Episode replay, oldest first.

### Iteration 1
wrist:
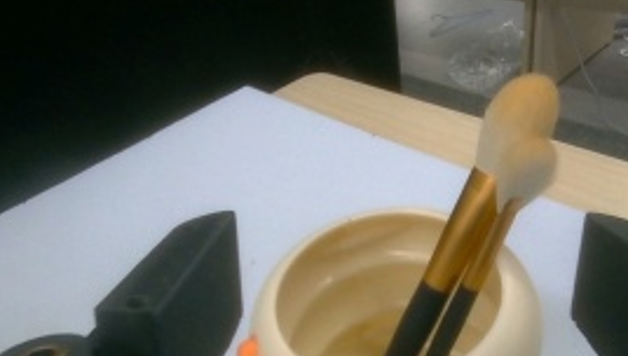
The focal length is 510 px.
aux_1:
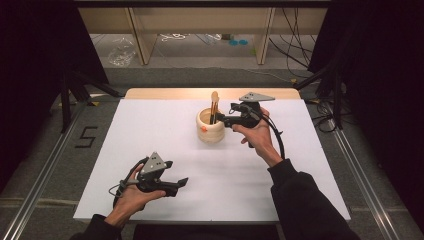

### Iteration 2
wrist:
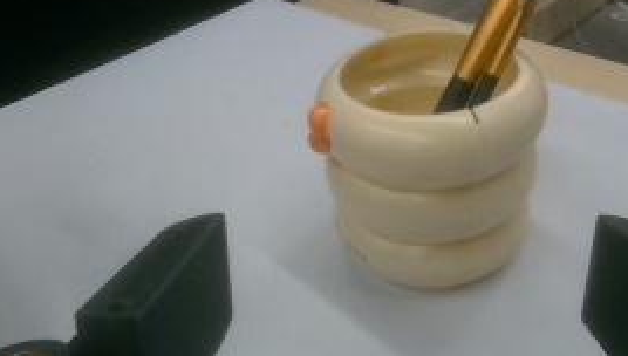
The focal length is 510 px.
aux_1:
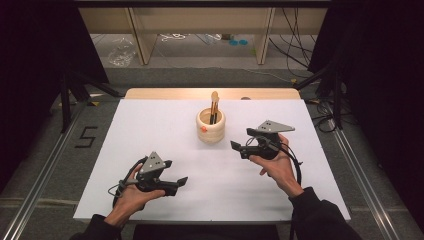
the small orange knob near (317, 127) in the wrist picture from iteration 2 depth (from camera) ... 22.2 cm.
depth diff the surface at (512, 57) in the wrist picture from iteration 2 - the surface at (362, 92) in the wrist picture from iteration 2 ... -3.7 cm.
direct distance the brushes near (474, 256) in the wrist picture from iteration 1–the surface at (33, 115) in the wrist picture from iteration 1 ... 101.0 cm.
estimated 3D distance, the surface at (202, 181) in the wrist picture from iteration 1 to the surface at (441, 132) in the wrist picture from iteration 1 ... 21.9 cm.
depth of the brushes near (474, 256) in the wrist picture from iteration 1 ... 17.5 cm.
